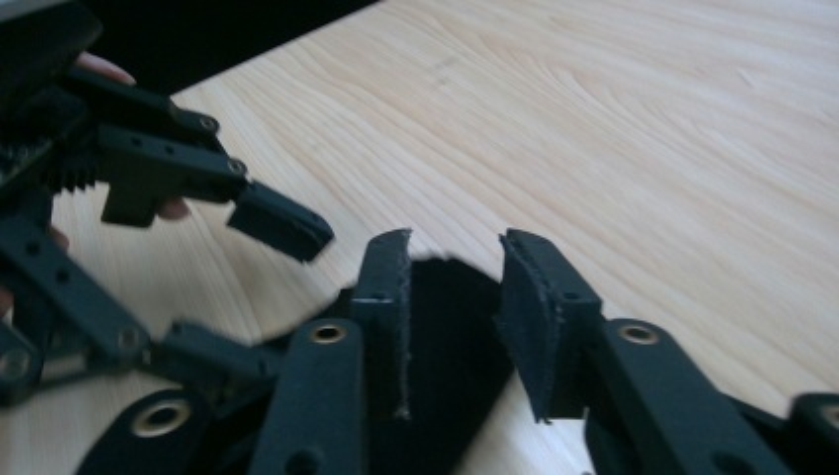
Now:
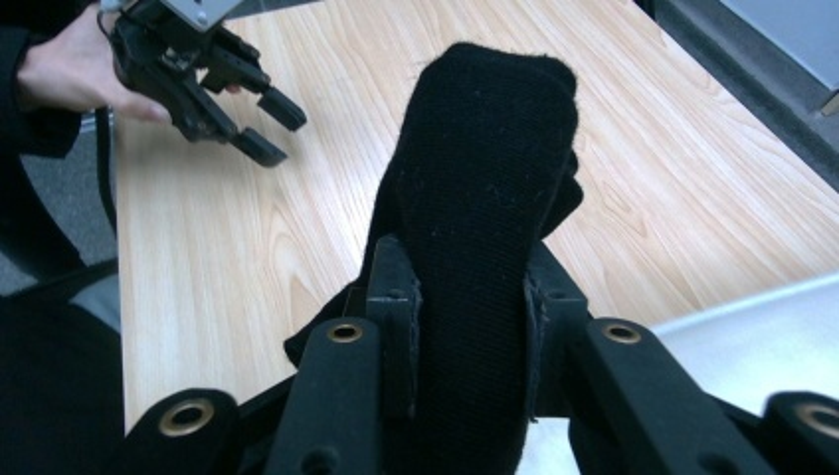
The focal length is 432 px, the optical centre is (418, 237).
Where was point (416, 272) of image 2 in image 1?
on the gripper
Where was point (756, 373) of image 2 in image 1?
out of view
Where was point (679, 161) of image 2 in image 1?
out of view
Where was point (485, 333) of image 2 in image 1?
moved
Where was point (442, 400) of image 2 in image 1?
moved
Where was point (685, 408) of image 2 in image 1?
on the gripper
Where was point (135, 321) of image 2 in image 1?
out of view
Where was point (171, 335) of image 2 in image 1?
out of view
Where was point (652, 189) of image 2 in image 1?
out of view
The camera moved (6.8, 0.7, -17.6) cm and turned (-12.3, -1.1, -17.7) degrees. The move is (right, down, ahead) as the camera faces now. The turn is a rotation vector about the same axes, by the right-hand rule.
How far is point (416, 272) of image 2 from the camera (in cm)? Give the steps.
In image 1: it moves with the camera, so can't triangulate
Depth by eye ≈ 8.5 cm
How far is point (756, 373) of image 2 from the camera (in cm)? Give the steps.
In image 1: out of view, so can't triangulate
Depth by eye ≈ 29.3 cm
